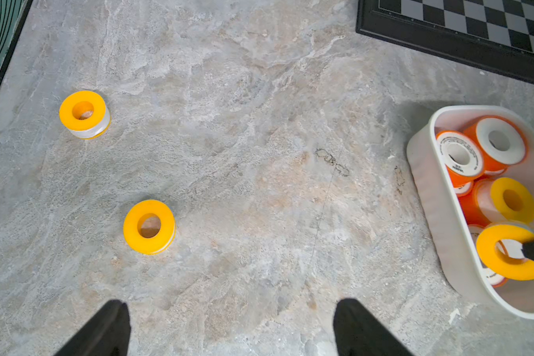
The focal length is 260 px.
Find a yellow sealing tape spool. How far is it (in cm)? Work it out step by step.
Pixel: (149, 209)
Opposite edges: (123, 227), (175, 227)
Span in pixels = 175 − 123 = 52 px
Real span ≈ 6.2 cm
Distance = focal length × real span ÷ span in pixels = 260 × 6.2 ÷ 52 = 31.0 cm
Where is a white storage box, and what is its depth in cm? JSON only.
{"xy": [456, 251], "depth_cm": 32.3}
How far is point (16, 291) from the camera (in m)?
0.307
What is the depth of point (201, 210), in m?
0.354
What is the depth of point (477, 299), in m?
0.304
